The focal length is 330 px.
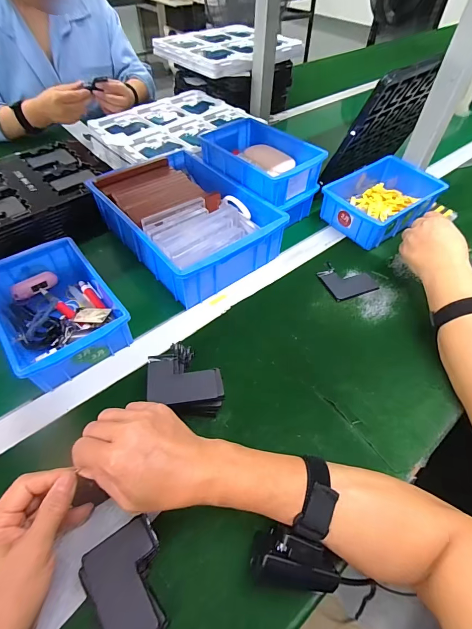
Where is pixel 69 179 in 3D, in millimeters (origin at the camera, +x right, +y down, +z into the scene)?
(-298, -242, 585)

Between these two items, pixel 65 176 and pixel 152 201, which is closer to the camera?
pixel 152 201

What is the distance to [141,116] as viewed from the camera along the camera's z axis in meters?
0.75

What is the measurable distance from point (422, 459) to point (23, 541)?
38.1 cm

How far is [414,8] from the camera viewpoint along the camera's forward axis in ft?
4.50

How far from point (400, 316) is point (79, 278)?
19.15 inches

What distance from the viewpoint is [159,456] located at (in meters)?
0.26

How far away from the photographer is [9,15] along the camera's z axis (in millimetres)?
728

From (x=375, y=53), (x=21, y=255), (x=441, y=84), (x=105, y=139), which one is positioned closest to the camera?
(x=21, y=255)

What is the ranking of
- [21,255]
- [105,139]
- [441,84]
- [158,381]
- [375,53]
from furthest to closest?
[375,53] > [105,139] > [441,84] > [21,255] > [158,381]

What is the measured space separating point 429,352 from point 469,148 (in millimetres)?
721

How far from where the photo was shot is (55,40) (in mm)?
803

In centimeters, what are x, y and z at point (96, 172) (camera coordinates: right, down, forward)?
(-25.8, -26.2, 60.3)

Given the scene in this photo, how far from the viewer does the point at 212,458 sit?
0.899 ft

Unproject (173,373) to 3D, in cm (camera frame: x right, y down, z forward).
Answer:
(-7.2, 6.7, 37.5)

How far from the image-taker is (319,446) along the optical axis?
0.36m

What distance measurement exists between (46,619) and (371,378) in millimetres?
402

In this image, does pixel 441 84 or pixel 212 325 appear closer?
pixel 212 325

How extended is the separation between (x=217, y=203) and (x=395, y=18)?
150.0 cm

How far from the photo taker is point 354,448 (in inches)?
14.27

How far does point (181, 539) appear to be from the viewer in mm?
308

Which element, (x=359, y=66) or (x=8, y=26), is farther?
(x=359, y=66)

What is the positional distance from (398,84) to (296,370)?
0.46 m
